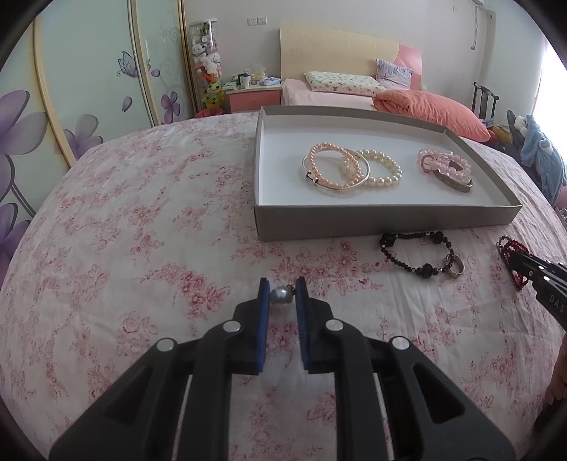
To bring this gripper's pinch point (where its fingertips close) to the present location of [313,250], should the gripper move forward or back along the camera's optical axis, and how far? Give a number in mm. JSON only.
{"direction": "forward", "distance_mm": 25}

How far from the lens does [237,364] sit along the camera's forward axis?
0.061 meters

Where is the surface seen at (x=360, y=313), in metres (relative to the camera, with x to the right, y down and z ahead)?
(0.049, 0.051, 0.124)

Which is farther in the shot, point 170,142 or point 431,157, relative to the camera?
point 170,142

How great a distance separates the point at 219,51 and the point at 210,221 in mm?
2161

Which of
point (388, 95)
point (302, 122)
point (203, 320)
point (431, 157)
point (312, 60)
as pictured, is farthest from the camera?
point (312, 60)

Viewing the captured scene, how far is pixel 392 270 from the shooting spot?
143mm

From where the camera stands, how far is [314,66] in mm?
1596

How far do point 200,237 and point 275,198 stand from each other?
72 mm

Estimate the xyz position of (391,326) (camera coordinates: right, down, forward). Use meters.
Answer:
(0.069, 0.060, 0.116)

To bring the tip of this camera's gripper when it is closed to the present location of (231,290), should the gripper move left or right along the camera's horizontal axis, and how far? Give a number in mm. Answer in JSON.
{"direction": "left", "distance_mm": 33}

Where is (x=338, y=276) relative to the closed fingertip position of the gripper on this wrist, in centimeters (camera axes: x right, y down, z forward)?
(3.8, -0.5, 1.2)

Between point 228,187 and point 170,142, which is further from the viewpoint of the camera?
point 170,142

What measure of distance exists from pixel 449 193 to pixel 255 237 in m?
0.229

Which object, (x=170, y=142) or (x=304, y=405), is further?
(x=170, y=142)

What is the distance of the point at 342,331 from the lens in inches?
2.76

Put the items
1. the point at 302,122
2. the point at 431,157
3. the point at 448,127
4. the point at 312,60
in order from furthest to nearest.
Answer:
the point at 312,60
the point at 448,127
the point at 302,122
the point at 431,157

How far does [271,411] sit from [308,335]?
6.3 centimetres

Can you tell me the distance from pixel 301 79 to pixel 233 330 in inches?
86.85

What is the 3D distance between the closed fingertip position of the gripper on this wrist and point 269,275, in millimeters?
16

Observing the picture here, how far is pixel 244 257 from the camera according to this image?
15.3 centimetres

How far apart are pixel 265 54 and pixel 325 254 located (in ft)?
7.179

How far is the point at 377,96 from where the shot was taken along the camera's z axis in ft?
3.976

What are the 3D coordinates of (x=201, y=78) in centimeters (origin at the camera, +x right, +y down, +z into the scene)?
(-73.0, -137.4, 150.9)

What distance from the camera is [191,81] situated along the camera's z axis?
1644 mm

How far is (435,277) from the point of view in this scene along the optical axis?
5.36 inches

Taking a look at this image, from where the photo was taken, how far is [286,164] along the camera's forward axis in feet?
0.736
